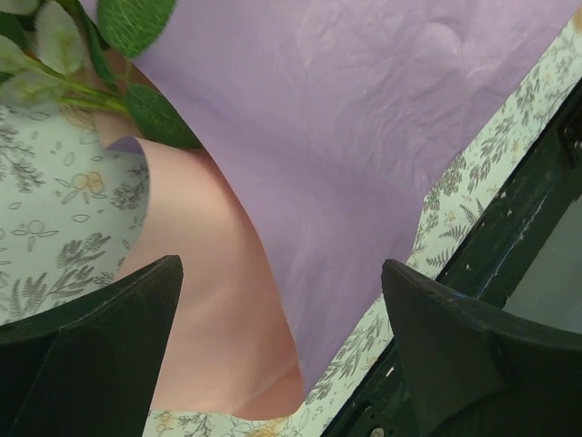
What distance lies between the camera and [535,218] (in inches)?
17.99

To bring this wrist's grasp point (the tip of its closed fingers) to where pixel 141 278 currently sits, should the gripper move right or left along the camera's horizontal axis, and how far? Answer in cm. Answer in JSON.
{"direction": "left", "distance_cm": 4.4}

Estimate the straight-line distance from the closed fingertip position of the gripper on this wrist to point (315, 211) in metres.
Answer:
0.06

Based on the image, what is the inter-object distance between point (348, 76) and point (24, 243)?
261mm

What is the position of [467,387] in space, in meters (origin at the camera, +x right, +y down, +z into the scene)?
(0.042, 0.037, 0.080)

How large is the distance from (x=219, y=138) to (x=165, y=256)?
0.204ft

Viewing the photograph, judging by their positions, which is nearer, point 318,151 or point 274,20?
point 274,20

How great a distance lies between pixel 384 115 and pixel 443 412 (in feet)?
0.89

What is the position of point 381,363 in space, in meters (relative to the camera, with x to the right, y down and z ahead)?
(0.102, 0.147, 0.369)

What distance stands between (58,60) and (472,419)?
0.686ft

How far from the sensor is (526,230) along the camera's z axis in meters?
0.45

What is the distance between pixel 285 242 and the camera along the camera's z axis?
0.593ft

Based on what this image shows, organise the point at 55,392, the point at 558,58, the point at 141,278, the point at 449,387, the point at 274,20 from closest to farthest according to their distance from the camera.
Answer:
the point at 55,392 → the point at 449,387 → the point at 141,278 → the point at 274,20 → the point at 558,58

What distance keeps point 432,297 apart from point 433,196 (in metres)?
0.29

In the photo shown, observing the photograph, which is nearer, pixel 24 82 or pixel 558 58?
pixel 24 82

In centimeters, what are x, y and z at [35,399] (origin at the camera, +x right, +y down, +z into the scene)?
(-4.5, 3.2, 6.3)

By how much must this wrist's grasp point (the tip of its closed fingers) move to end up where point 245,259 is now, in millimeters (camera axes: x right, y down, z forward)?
(-19, 2, 40)

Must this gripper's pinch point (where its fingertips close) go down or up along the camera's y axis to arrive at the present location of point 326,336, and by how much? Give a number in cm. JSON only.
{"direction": "down", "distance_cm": 5.2}

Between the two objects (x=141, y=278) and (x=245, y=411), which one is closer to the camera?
(x=141, y=278)

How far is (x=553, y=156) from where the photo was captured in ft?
1.49

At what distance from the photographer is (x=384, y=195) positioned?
0.31m

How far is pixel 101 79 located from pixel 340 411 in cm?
34.7

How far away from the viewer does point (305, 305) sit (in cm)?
19.7

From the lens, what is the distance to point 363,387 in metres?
0.36

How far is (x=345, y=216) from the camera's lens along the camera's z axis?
0.763 ft

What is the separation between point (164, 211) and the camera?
0.486 feet

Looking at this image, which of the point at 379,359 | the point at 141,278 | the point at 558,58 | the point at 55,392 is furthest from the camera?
the point at 558,58
